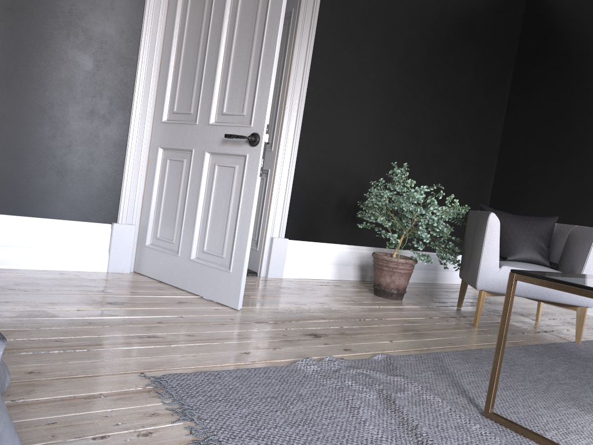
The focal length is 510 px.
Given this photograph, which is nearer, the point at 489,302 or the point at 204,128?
the point at 204,128

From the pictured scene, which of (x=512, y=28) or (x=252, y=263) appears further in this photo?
(x=512, y=28)

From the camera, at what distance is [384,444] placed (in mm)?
1561

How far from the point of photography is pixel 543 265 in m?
3.72

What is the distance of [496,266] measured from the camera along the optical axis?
3506 millimetres

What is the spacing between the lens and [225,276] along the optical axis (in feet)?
9.99

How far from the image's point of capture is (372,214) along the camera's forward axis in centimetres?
453

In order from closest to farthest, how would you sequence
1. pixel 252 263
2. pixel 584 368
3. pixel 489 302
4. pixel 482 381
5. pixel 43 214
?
1. pixel 482 381
2. pixel 584 368
3. pixel 43 214
4. pixel 252 263
5. pixel 489 302

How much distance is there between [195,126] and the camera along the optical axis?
3275 mm

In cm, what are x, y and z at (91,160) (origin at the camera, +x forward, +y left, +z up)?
(337, 135, 47)

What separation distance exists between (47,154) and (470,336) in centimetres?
289

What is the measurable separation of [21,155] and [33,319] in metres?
1.33

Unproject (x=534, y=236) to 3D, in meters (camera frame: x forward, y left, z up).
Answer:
(3.76, -1.74, -0.02)

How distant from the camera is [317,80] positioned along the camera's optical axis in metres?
4.31

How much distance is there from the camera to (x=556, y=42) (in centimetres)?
545

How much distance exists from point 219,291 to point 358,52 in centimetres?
262

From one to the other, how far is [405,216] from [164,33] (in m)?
2.33

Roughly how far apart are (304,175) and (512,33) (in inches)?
127

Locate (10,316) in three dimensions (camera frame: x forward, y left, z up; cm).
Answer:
(225, 125, -37)

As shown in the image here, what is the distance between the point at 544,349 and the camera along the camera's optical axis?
3170 millimetres

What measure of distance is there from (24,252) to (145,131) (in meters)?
1.10

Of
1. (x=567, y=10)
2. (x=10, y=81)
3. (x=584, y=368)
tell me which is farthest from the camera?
(x=567, y=10)

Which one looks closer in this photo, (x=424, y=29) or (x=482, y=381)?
(x=482, y=381)
